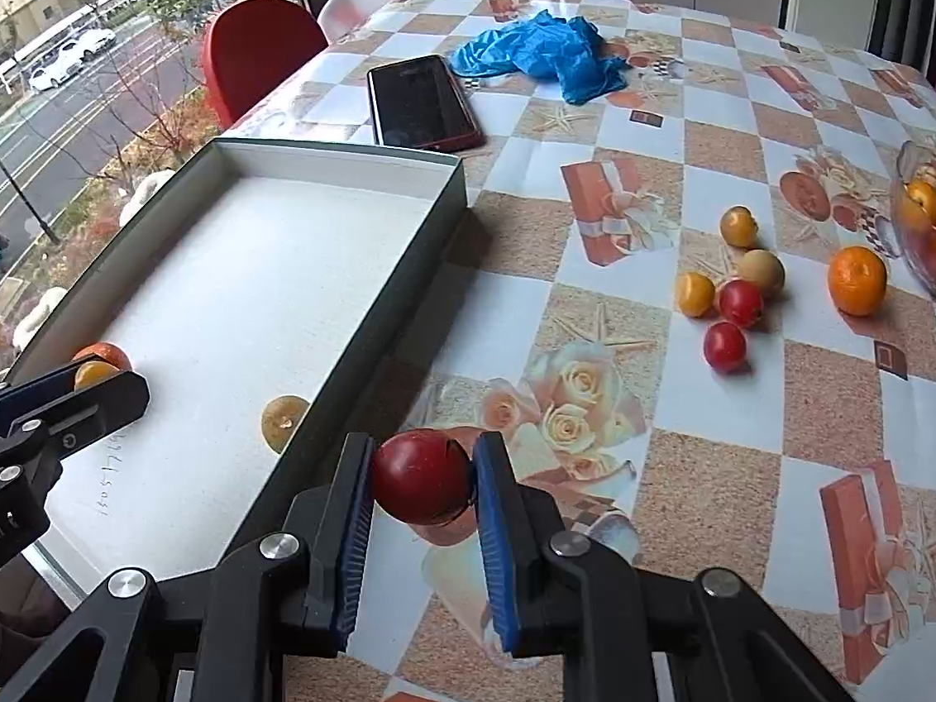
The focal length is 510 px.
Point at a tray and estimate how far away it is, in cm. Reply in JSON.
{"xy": [417, 254], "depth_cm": 25.1}
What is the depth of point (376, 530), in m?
0.195
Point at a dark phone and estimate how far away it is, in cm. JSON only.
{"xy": [423, 102], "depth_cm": 38.4}
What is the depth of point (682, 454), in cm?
19.1
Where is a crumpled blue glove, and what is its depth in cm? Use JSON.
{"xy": [546, 53], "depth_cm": 38.5}
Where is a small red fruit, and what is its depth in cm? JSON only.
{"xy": [422, 475], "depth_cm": 10.8}
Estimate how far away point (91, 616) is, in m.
0.054
